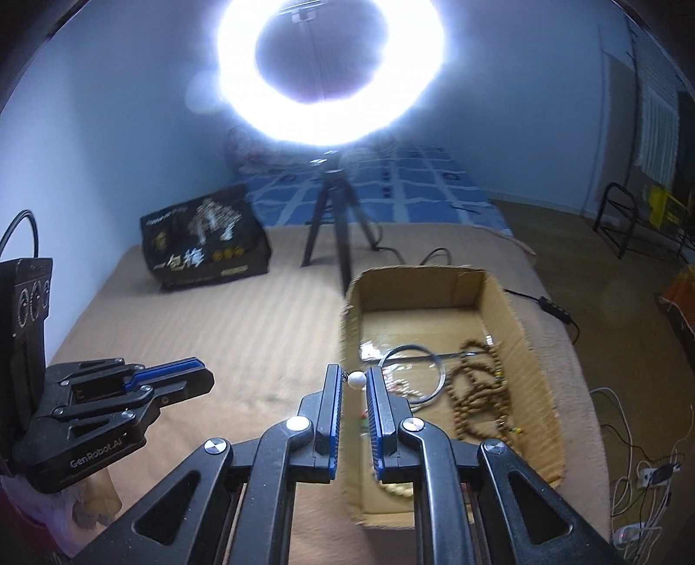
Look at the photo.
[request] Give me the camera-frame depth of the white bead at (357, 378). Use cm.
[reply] 12.8 cm
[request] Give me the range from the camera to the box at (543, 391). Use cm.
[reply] 18.2 cm
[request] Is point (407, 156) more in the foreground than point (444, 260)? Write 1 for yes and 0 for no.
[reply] 0
